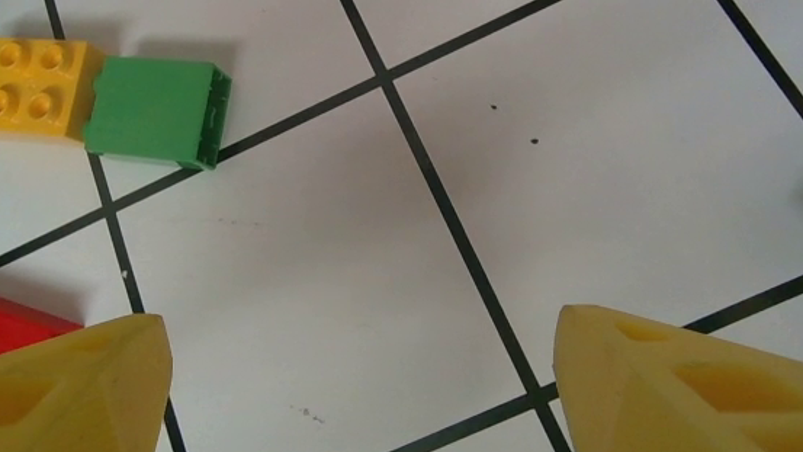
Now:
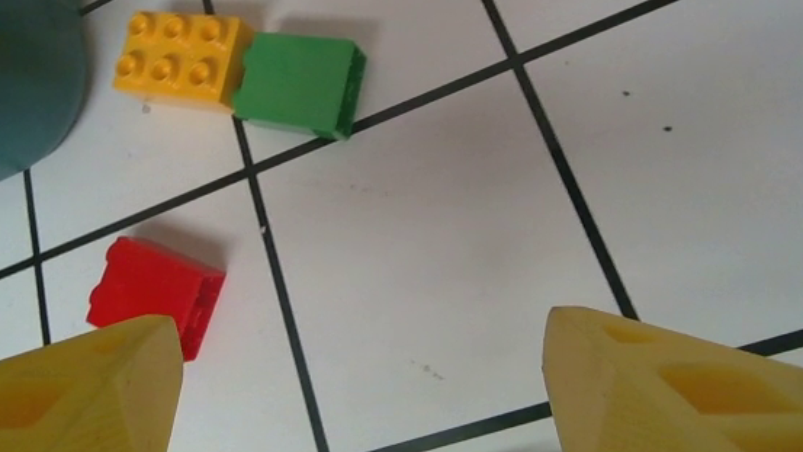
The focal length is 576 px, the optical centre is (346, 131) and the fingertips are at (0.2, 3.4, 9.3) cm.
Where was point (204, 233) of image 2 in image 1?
[55, 284]
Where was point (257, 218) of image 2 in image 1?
[118, 262]
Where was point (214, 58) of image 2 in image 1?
[58, 88]
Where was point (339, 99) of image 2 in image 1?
[198, 127]
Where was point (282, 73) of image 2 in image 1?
[136, 101]
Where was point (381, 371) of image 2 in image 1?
[258, 418]
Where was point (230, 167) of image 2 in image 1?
[86, 206]
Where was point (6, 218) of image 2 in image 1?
out of view
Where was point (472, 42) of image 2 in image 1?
[340, 60]
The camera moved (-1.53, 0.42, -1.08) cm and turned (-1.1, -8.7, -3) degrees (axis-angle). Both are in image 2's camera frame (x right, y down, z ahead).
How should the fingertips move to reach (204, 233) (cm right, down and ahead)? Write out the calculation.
Match in image 1: (55, 284)
Lens distortion: small
Corrected for the turn = (55, 284) rotated by (1.1, 8.7, 3) degrees = (152, 251)
Shift in x = 152 - 204 = -52 px
Pixels from centre = 152 - 346 = -194 px
Depth = (focal length · move right - pixels from centre · move ahead) / shift = (576 · (-1.53) - (-194) · (-1.08)) / (-52) = (-881.28 - 209.52) / (-52) = -1090.8 / (-52) = 21.0 cm
Right of the camera = (x - centre x) · depth / focal length = (204 - 346) · 21.0 / 576 = -5.2 cm
Down from the camera = (y - centre y) · depth / focal length = (233 - 131) · 21.0 / 576 = 3.7 cm
Offset = (right, down, depth) - fingertips = (-5.2, 3.7, 21.0) - (0.2, 3.4, 9.3) = (-5.4, 0.3, 11.7) cm
If I closed now, would that point be between the fingertips? no
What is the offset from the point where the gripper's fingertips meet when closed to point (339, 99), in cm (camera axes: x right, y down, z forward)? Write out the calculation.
Match in image 1: (198, 127)
Lens distortion: small
Corrected for the turn = (198, 127) rotated by (1.1, 8.7, 3) degrees = (289, 111)
Shift in x = 289 - 339 = -50 px
Pixels from centre = 289 - 346 = -57 px
Depth = (focal length · move right - pixels from centre · move ahead) / shift = (576 · (-1.53) - (-57) · (-1.08)) / (-50) = (-881.28 - 61.56) / (-50) = -942.84 / (-50) = 18.9 cm
Right of the camera = (x - centre x) · depth / focal length = (339 - 346) · 18.9 / 576 = -0.2 cm
Down from the camera = (y - centre y) · depth / focal length = (99 - 131) · 18.9 / 576 = -1.0 cm
Offset = (right, down, depth) - fingertips = (-0.2, -1.0, 18.9) - (0.2, 3.4, 9.3) = (-0.4, -4.4, 9.6) cm
If I closed now, would that point be between the fingertips? no
